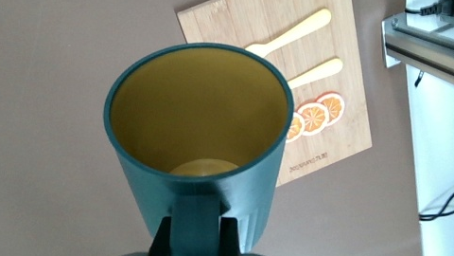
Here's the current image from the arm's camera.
1. Could you tell me the width of the ribbed teal mug? In cm, please. Reply in plain English.
6.9 centimetres wide.
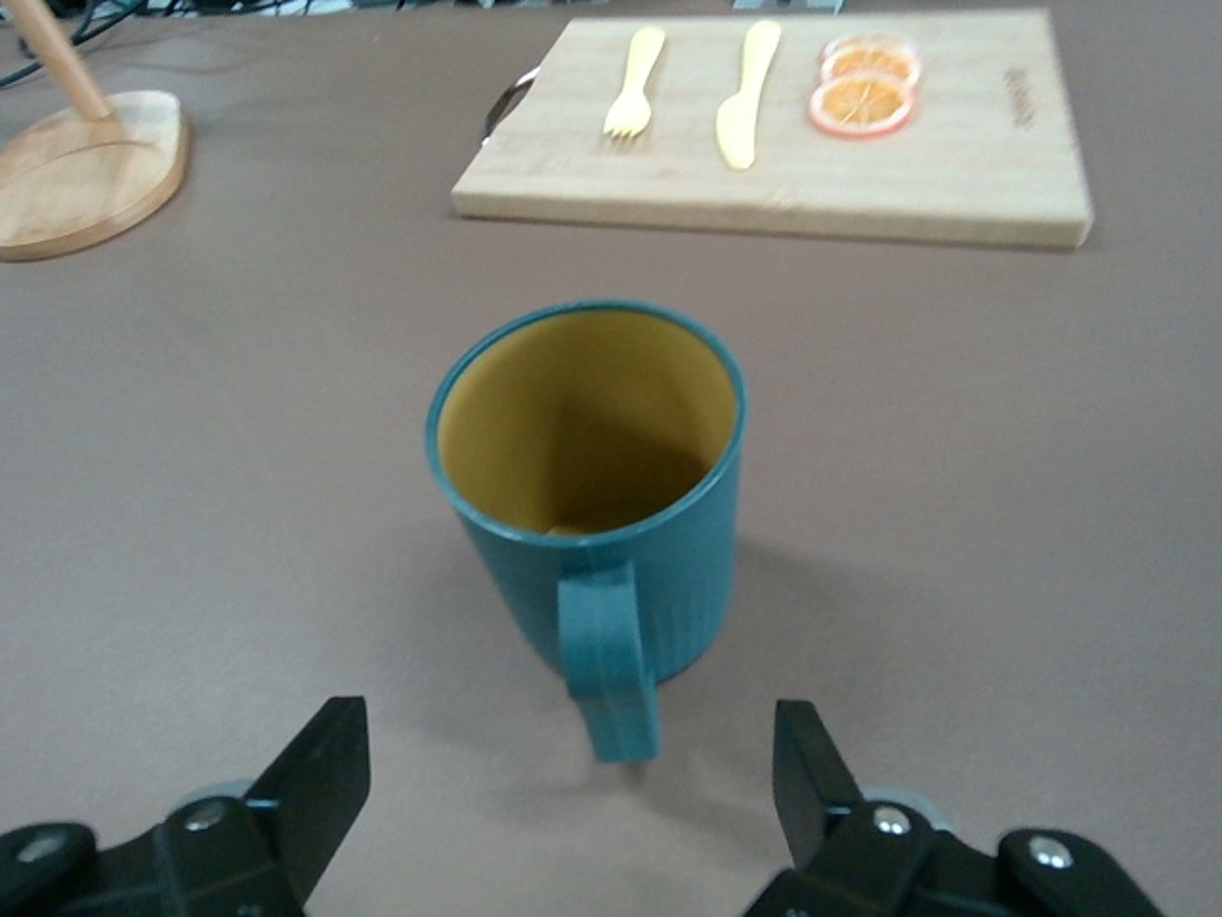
2. Could you tell me the width of the handle at (613, 688)? In cm, please. Reply in plain English.
1.7 centimetres wide.
